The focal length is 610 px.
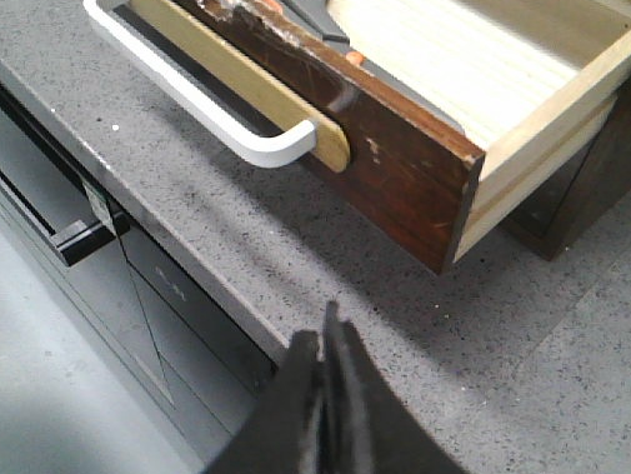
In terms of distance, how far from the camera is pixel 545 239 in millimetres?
409

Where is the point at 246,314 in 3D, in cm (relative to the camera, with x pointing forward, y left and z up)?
(40.3, 4.5, -5.0)

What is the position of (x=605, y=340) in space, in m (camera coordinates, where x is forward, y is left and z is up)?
(0.387, -0.179, -0.064)

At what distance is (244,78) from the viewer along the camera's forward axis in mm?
300

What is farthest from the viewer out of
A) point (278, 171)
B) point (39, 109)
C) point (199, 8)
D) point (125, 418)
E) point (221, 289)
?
point (125, 418)

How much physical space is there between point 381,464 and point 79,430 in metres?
1.293

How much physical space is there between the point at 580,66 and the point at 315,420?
32.8cm

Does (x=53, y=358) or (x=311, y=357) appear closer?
(x=311, y=357)

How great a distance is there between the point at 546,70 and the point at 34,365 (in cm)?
124.6

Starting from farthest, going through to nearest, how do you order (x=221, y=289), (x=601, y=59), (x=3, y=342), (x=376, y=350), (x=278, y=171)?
(x=3, y=342) → (x=278, y=171) → (x=221, y=289) → (x=376, y=350) → (x=601, y=59)

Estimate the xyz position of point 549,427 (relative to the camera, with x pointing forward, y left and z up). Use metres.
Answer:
(0.353, -0.131, -0.106)

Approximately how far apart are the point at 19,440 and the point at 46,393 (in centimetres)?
9.8

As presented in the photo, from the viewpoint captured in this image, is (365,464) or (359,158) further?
(359,158)

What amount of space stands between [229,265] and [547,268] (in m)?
0.214

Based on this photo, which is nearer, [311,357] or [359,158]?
[311,357]

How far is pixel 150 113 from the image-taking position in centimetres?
49.7

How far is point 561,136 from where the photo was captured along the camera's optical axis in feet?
0.932

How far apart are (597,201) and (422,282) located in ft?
0.404

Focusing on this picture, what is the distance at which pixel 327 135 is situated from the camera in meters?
0.272

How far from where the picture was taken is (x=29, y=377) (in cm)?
128.7

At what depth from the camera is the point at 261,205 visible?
17.51 inches

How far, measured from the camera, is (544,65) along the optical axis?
350 mm

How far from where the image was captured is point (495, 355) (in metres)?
0.378
